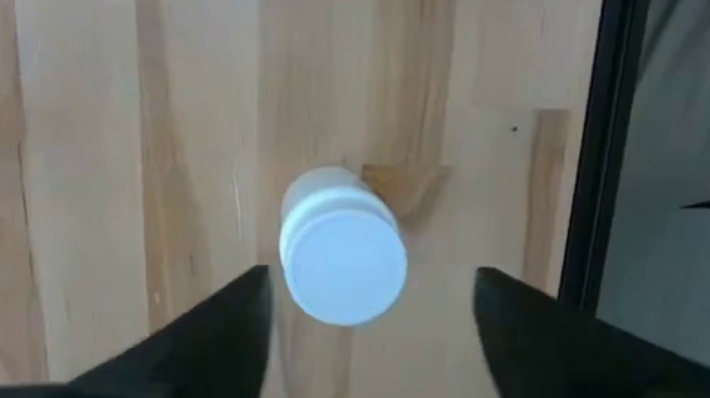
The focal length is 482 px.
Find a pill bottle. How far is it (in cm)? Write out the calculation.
Pixel: (343, 247)
Edges: (282, 265), (396, 225)
Span in the image = √((396 − 282)² + (265 − 225)²) = 121 px
Real span ≈ 3.4 cm
Depth = focal length × real span / span in the image = 482 × 3.4 / 121 = 13.5 cm
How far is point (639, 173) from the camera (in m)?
0.449
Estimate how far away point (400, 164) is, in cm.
20.3
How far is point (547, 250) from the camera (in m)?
0.221
